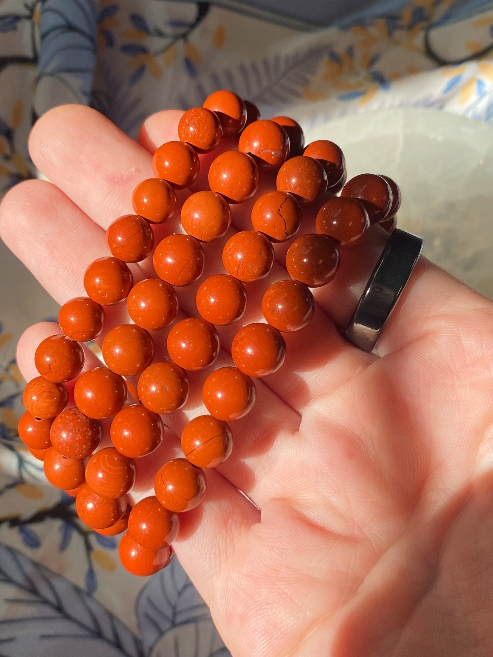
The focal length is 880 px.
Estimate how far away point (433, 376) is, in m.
0.136
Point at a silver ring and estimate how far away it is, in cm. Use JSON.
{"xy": [384, 290], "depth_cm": 13.6}
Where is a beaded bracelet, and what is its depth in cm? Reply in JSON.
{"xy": [189, 334], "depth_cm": 13.4}
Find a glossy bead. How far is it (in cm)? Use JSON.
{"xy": [136, 431], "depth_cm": 13.3}
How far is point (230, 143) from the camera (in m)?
0.149
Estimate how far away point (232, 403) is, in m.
0.132
